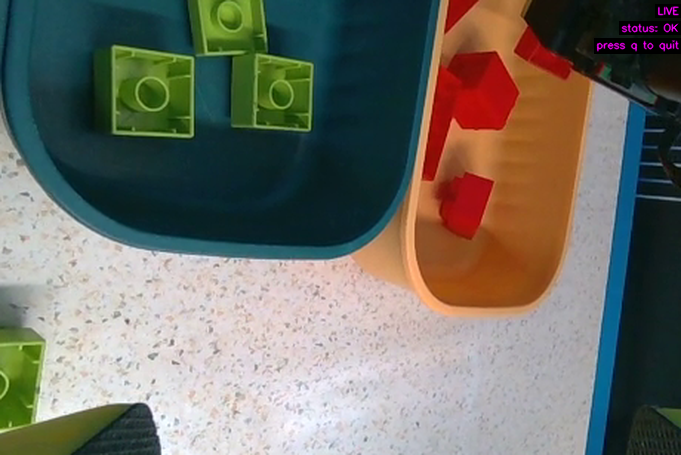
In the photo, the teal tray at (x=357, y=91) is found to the left of the gripper.
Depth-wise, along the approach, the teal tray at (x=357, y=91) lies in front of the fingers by 21.7 centimetres.
